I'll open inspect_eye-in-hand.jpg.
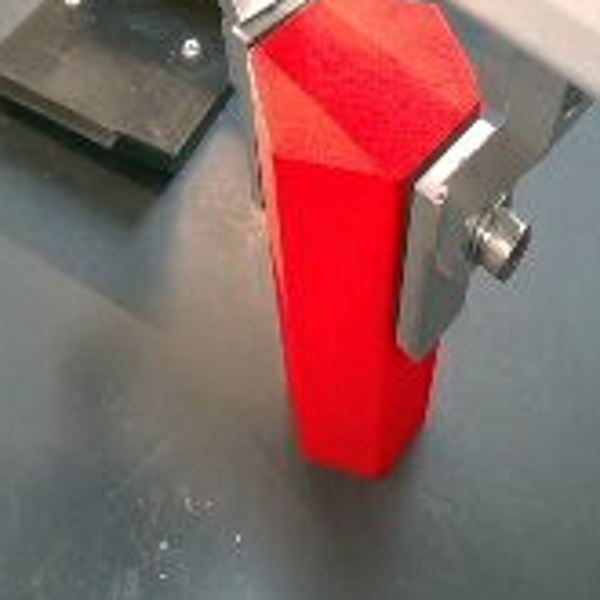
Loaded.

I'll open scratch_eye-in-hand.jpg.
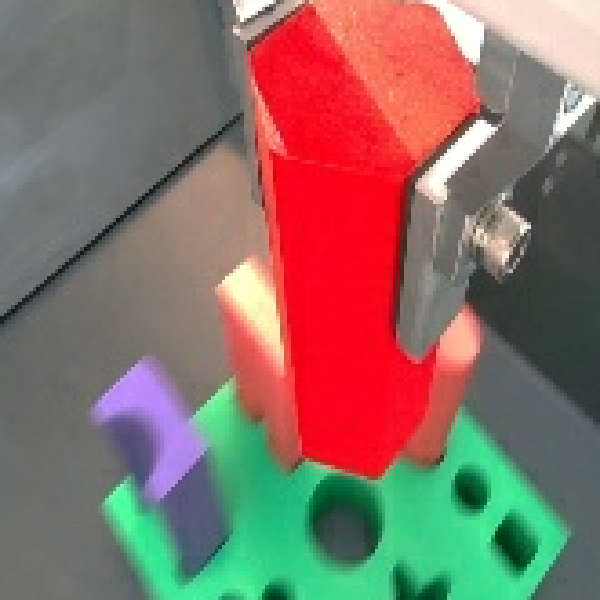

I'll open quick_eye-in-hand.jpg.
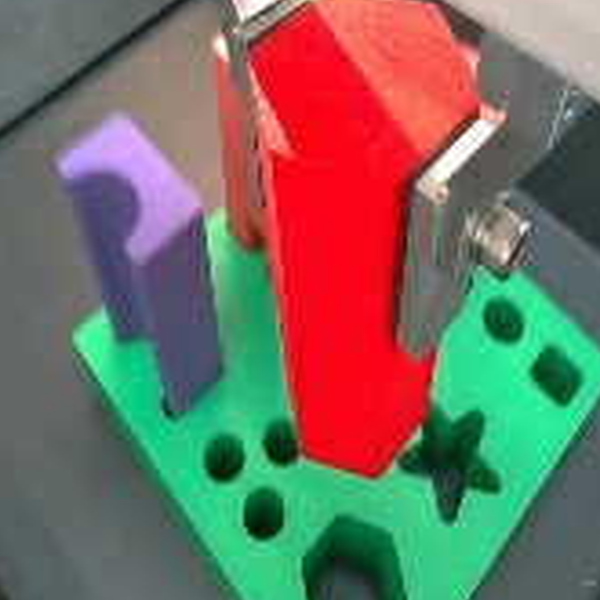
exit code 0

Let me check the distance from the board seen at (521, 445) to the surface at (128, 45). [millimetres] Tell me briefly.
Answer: 421 mm
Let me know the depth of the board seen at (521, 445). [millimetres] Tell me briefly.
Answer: Maybe 307 mm.
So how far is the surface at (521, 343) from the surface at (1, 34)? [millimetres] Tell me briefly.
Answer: About 432 mm apart.
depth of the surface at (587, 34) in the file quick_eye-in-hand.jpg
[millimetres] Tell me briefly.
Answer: It's 68 mm away.
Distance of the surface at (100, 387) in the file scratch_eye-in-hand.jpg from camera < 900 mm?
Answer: Yes.
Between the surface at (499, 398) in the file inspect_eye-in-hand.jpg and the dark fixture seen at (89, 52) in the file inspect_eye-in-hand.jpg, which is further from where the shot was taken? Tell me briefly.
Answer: The dark fixture seen at (89, 52) in the file inspect_eye-in-hand.jpg is more distant.
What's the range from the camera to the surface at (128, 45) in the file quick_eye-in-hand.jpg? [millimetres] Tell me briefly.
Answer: Close to 526 mm.
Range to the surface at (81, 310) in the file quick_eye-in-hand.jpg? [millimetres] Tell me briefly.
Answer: The camera is 398 mm from the surface at (81, 310) in the file quick_eye-in-hand.jpg.
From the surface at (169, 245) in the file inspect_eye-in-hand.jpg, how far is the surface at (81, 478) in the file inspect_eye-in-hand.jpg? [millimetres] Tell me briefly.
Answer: Estimated: 80 mm.
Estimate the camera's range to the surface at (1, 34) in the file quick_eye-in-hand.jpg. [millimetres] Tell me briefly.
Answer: Roughly 470 mm from the viewpoint.
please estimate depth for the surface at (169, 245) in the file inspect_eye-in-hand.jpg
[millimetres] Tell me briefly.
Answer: It's roughly 239 mm from the lens.
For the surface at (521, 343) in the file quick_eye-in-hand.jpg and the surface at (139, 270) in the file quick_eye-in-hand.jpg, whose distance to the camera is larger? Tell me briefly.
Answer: The surface at (521, 343) in the file quick_eye-in-hand.jpg sits farther back.
